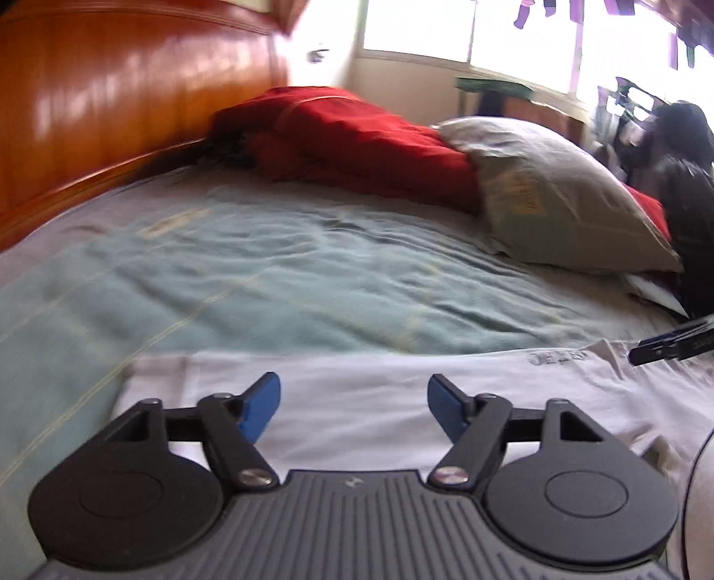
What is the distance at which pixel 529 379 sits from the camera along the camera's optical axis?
241 mm

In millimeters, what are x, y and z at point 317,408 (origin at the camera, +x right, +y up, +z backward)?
(-22, -65, -196)

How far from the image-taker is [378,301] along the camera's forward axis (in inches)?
12.30

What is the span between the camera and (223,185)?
61.2cm

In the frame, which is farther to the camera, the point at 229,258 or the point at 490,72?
the point at 490,72

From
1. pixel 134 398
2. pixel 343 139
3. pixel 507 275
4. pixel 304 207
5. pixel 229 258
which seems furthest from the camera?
pixel 343 139

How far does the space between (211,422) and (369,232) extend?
407mm

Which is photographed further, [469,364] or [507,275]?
[507,275]

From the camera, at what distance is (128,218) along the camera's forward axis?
17.05 inches

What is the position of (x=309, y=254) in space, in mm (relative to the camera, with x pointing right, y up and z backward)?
(-51, 54, -382)

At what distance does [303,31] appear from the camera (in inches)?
50.30

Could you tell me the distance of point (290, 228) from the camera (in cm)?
44.9

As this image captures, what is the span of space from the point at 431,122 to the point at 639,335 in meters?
2.093

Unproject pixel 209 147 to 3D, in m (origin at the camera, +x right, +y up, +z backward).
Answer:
(-0.385, 0.412, -0.763)

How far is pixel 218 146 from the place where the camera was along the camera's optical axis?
0.751 meters

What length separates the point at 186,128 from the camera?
72.3cm

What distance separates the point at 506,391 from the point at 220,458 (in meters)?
0.220

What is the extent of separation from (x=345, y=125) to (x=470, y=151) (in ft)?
0.879

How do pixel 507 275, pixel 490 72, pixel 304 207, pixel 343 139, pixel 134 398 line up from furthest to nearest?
pixel 490 72 → pixel 343 139 → pixel 304 207 → pixel 507 275 → pixel 134 398

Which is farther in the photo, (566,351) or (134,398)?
(566,351)

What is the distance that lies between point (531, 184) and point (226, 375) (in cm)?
54.6

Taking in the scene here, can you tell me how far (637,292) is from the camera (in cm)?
42.9

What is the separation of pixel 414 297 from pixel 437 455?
7.08 inches
